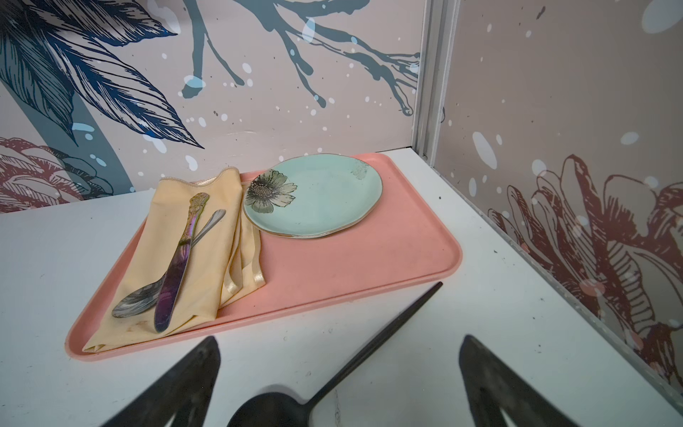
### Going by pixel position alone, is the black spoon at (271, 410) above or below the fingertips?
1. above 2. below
2

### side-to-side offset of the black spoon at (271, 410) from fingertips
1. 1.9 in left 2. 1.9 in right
1

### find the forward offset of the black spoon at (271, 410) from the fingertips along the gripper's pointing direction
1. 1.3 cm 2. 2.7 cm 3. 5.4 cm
2

